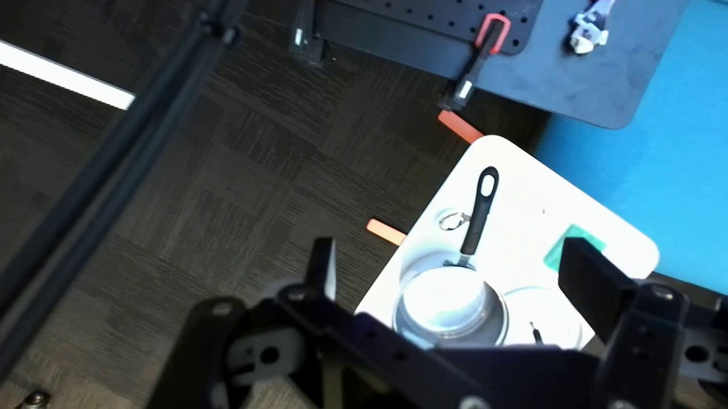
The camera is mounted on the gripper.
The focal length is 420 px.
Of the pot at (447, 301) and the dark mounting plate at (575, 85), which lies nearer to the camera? dark mounting plate
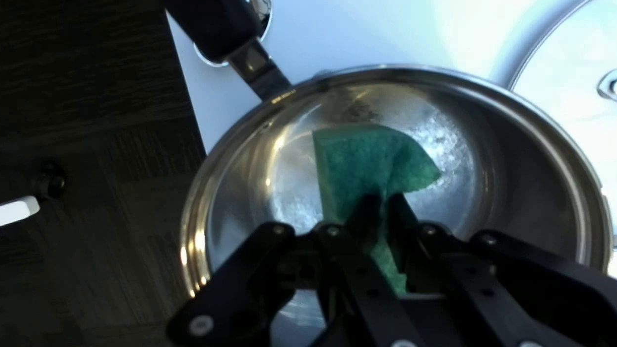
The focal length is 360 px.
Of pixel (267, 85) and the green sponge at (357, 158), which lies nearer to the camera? pixel (267, 85)
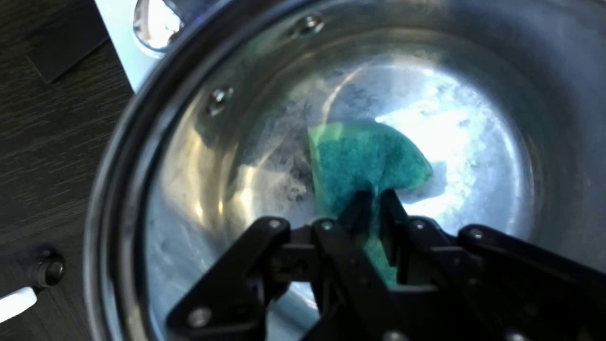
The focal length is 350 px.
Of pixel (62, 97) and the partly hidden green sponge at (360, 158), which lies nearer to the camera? partly hidden green sponge at (360, 158)
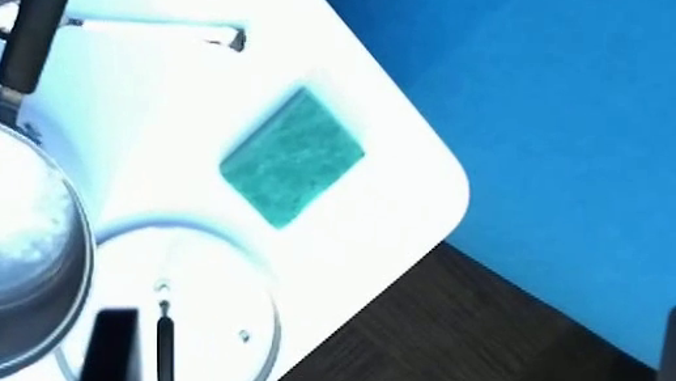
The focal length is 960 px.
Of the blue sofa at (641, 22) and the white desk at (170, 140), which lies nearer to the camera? white desk
